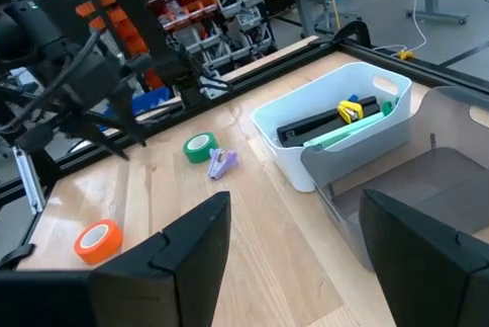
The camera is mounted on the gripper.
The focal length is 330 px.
Which way should the wrist camera pan, left or right, to bring the orange roll to the middle of the image? left
In the camera view, is neither 'the gripper is left of the orange roll' nor 'the orange roll is right of the gripper' false? no
